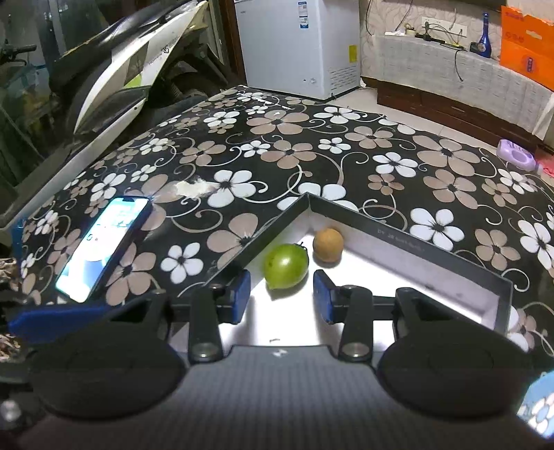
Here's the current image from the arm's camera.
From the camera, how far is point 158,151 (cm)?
38.9 cm
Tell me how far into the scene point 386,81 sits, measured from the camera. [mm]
1460 mm
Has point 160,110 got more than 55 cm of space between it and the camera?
Yes
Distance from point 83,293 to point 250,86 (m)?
2.169 m
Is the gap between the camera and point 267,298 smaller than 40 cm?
Yes
